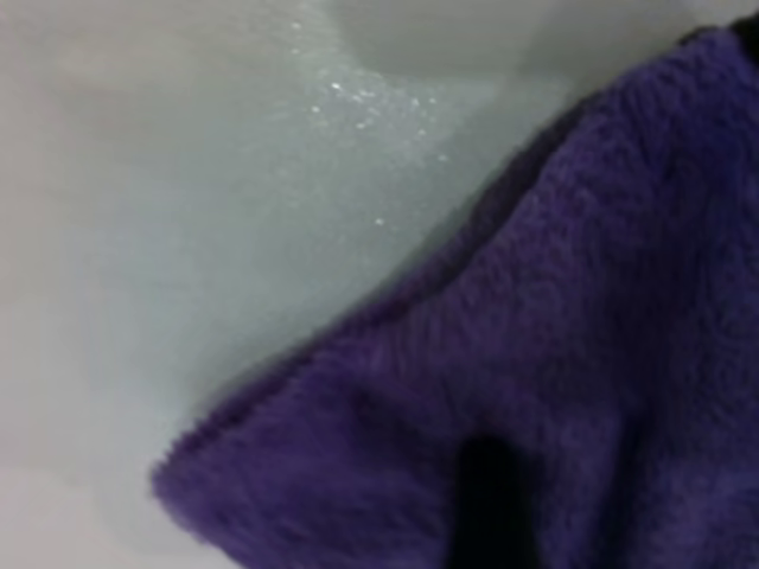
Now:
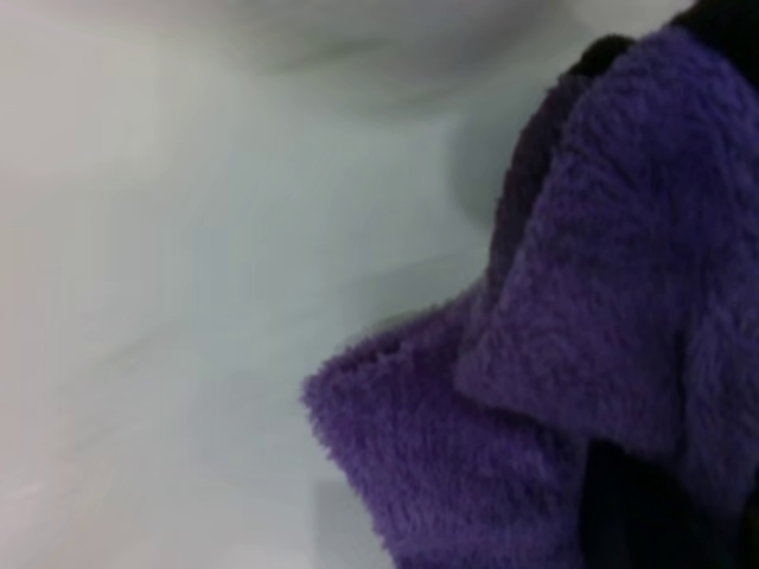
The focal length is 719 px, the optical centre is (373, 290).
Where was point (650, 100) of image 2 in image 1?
moved
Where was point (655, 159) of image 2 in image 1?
moved
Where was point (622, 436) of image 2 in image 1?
moved
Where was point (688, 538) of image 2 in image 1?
on the gripper
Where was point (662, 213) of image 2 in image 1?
moved
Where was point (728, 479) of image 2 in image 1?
on the gripper
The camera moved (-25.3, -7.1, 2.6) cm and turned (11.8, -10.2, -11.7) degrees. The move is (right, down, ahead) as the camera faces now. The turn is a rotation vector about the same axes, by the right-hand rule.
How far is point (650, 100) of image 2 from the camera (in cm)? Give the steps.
Same point in image 1: it moved, so can't triangulate
Depth by eye ≈ 9.3 cm
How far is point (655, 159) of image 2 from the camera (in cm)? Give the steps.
Same point in image 1: it moved, so can't triangulate
Depth by eye ≈ 9.4 cm
